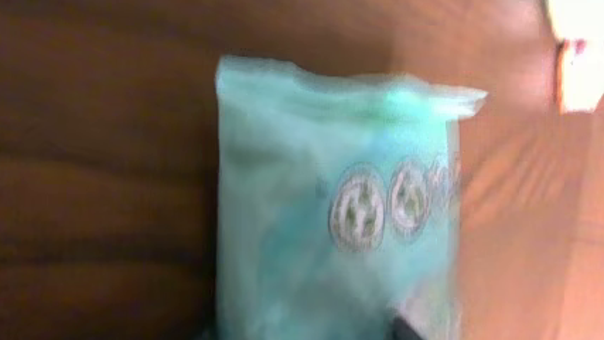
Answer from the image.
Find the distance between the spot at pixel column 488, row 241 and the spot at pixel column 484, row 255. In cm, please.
1.0 cm

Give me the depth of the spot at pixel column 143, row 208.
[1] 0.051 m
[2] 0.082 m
2

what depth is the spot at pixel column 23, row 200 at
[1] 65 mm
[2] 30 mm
1

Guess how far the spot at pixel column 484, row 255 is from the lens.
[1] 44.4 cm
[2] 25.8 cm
2

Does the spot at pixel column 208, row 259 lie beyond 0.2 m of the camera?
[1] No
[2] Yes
1

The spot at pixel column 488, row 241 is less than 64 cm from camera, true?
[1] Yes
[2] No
1

